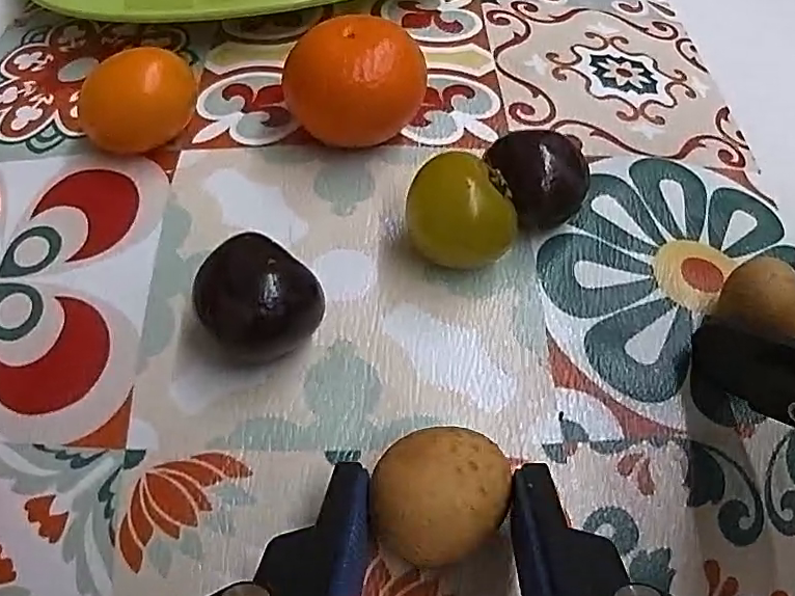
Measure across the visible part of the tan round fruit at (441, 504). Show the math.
Physical size ~ 2.6 cm
Edge pixels: (441, 426), (441, 566)
Size in pixels = 566 - 426 = 140 px
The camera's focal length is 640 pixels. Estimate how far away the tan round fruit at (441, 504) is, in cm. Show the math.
Distance from the camera = focal length * physical size / size in pixels = 640 * 2.6 / 140 = 11.9 cm
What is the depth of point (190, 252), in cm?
15.6
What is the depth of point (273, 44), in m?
0.20
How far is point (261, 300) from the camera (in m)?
0.13
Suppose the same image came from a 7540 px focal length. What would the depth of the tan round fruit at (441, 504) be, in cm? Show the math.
Distance from the camera = focal length * physical size / size in pixels = 7540 * 2.6 / 140 = 140.0 cm
